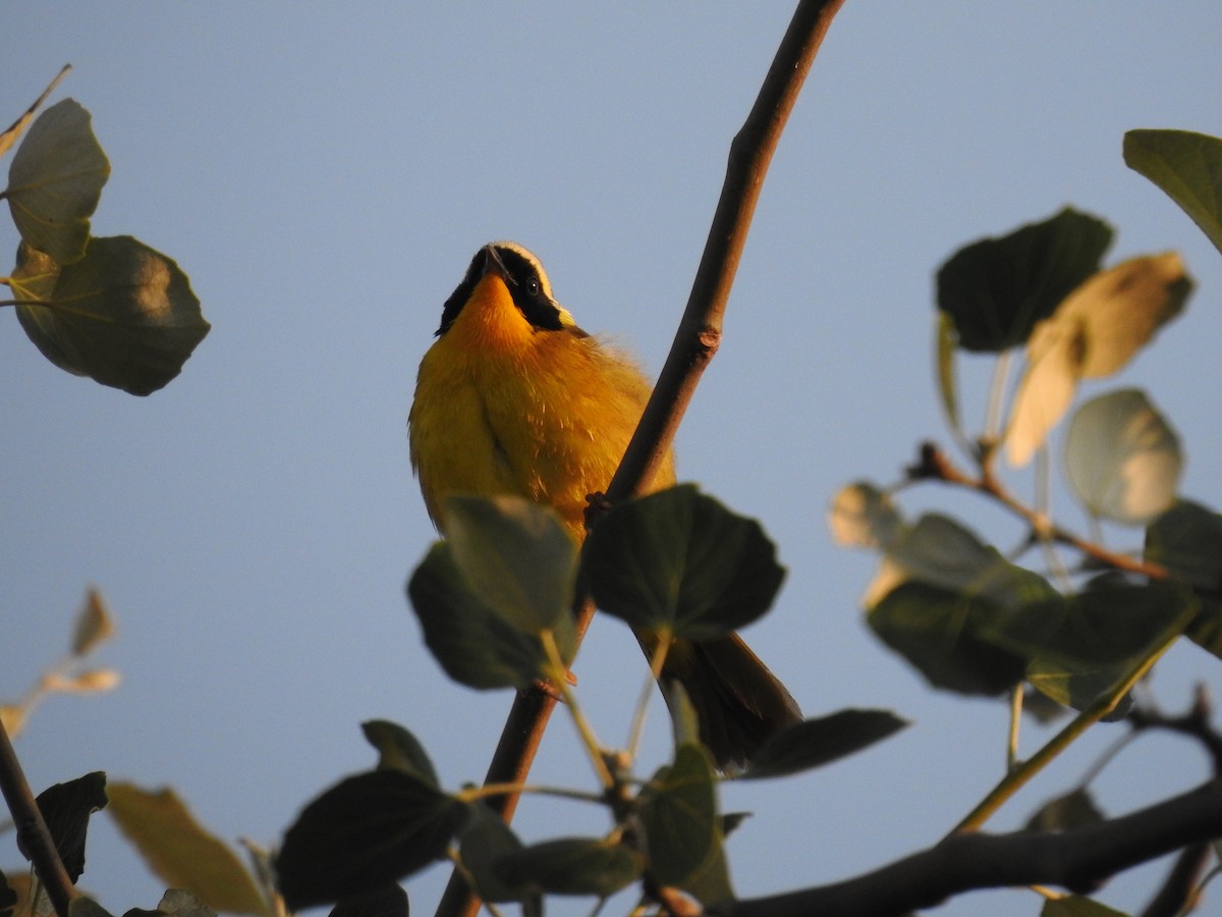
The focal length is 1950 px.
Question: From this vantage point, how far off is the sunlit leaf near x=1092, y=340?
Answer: 35.5 cm

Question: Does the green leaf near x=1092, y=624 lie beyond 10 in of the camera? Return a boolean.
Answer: true

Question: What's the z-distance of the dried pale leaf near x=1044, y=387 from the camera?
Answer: 35.3 cm

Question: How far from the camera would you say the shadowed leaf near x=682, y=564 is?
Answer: 38.6 cm

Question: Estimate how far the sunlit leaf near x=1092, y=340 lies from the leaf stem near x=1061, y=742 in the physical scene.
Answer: 8.8 cm

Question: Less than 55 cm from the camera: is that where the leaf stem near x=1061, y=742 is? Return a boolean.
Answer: true

